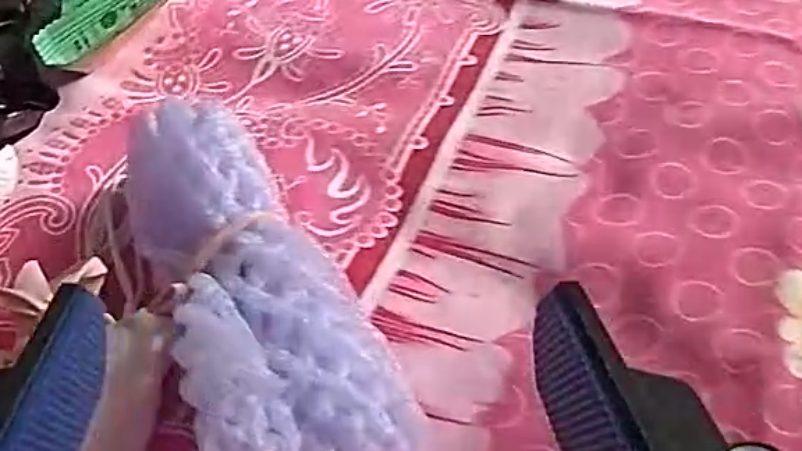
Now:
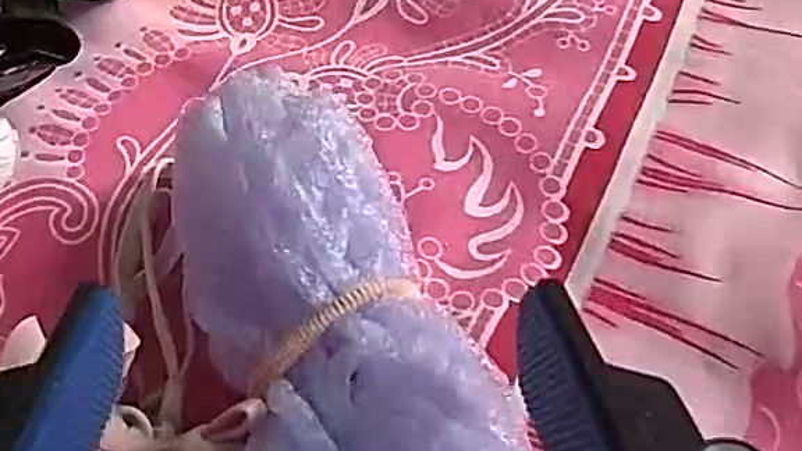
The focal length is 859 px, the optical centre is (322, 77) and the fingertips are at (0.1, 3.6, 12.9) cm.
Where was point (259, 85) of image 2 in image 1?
[185, 105]
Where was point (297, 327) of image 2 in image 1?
[209, 244]
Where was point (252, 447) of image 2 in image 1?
[179, 309]
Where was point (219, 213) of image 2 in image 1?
[157, 185]
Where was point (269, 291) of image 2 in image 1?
[190, 224]
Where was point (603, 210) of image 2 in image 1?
[425, 188]
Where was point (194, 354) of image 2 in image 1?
[143, 281]
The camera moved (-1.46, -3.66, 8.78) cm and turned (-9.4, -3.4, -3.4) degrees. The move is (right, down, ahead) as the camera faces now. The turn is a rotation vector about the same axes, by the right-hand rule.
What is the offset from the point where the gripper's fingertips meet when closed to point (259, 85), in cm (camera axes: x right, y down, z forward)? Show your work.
In image 1: (185, 105)
Lens distortion: small
Corrected for the turn = (185, 105) rotated by (9.4, 3.4, 3.4) degrees = (239, -43)
Parallax in y = -43 − 85 = -128 px
Pixels from centre = -43 − 77 = -120 px
Depth = (focal length × move down − pixels from centre × move ahead) / parallax = (859 × (-3.66) − (-120) × 8.78) / (-128) = (-3143.94 − (-1053.6)) / (-128) = -2090.34 / (-128) = 16.3 cm
Right of the camera = (x − centre x) × depth / focal length = (259 − 322) × 16.3 / 859 = -1.2 cm
Down from the camera = (y − centre y) × depth / focal length = (85 − 77) × 16.3 / 859 = 0.2 cm
Offset = (right, down, depth) − fingertips = (-1.2, 0.2, 16.3) − (0.1, 3.6, 12.9) = (-1.3, -3.4, 3.4) cm
Between the fingers? no
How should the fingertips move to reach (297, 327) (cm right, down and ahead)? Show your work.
In image 1: (209, 244)
Lens distortion: small
Corrected for the turn = (209, 244) rotated by (9.4, 3.4, 3.4) degrees = (257, 95)
Parallax in y = 95 − 327 = -232 px
Pixels from centre = 95 − 77 = 18 px
Depth = (focal length × move down − pixels from centre × move ahead) / parallax = (859 × (-3.66) − 18 × 8.78) / (-232) = (-3143.94 − 158.04) / (-232) = -3301.98 / (-232) = 14.2 cm
Right of the camera ≈ -0.4 cm
Down from the camera ≈ 4.3 cm
Offset = (right, down, depth) − fingertips = (-0.4, 4.3, 14.2) − (0.1, 3.6, 12.9) = (-0.5, 0.7, 1.3) cm
Between the fingers? maybe
